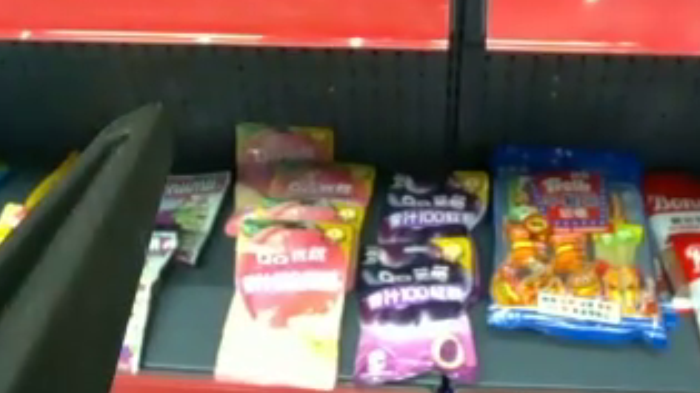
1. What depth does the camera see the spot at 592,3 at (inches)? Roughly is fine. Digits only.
14
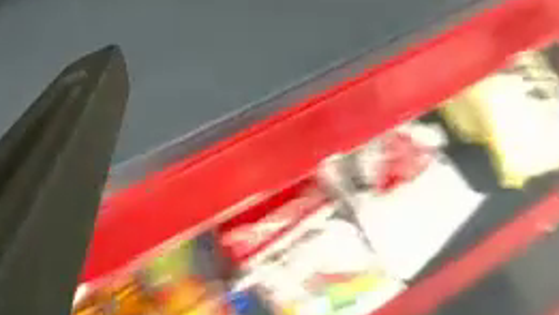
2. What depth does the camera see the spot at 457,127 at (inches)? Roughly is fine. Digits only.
33
